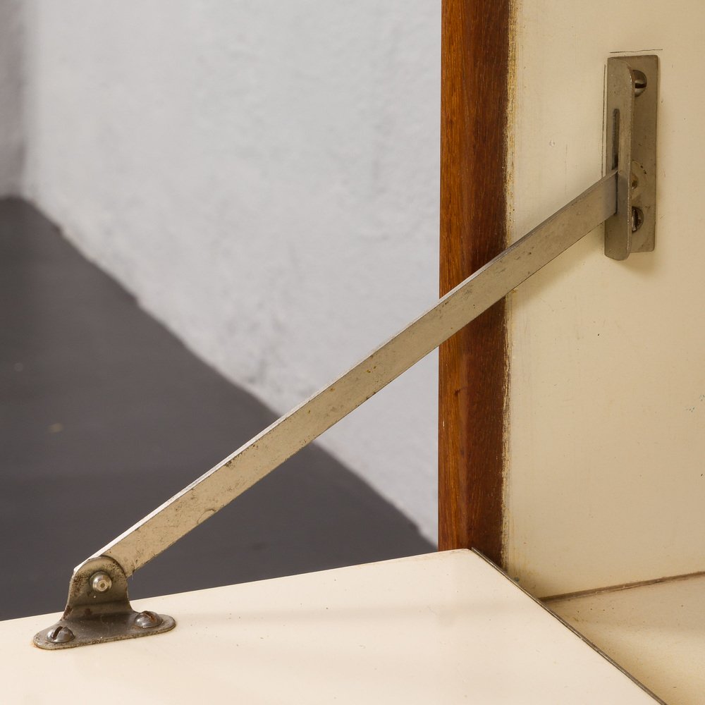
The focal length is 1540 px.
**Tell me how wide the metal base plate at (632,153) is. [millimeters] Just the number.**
16

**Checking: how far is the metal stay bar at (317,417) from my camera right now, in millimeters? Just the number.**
500

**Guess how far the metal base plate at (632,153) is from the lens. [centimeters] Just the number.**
51

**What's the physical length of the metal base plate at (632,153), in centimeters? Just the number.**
7

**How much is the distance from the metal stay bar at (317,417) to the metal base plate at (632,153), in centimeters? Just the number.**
14

